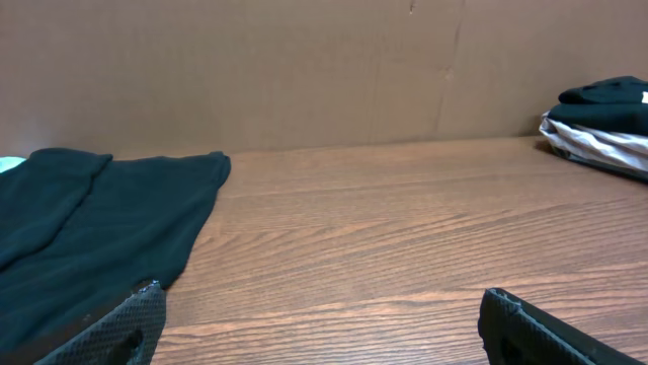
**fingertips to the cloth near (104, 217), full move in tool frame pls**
26.7 centimeters left, 13.9 centimeters down and 26.5 centimeters forward.

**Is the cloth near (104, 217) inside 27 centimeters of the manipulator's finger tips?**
No.

